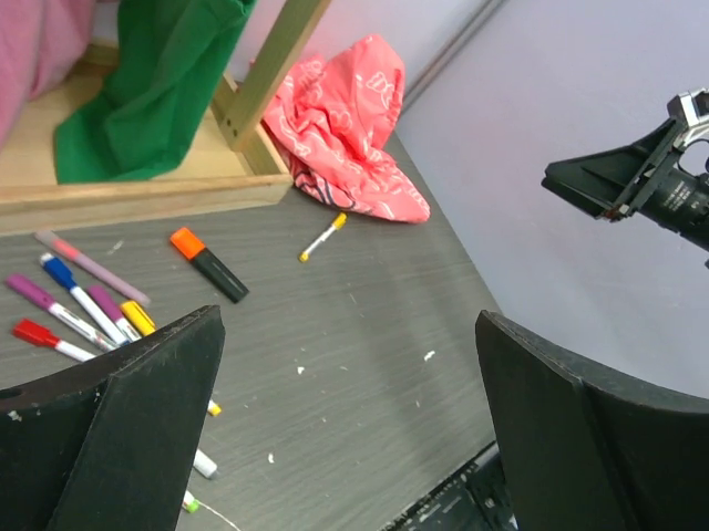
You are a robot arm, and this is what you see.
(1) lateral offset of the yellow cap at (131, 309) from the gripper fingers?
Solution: Just about 21.4 centimetres to the left.
